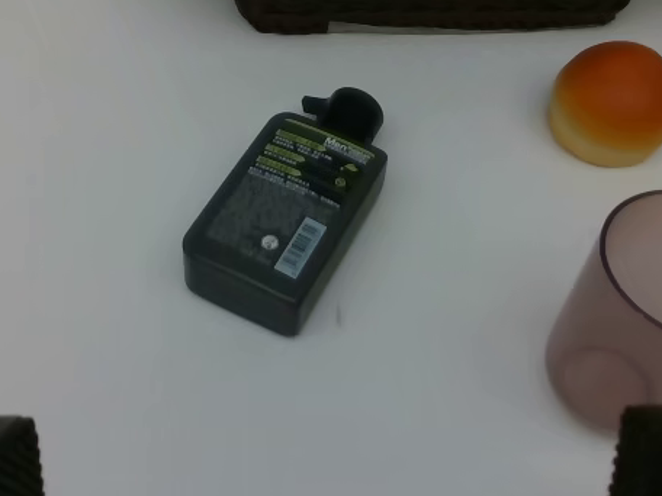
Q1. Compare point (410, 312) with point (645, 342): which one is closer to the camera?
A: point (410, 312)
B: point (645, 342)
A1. B

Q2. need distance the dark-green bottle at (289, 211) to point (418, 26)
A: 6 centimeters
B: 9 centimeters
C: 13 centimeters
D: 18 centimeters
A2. D

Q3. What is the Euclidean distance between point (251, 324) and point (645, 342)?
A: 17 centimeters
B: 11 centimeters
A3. A

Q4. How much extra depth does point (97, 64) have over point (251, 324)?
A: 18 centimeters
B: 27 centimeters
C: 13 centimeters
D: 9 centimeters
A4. D

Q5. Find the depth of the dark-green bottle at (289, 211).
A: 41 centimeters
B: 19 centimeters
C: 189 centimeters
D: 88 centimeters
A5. A

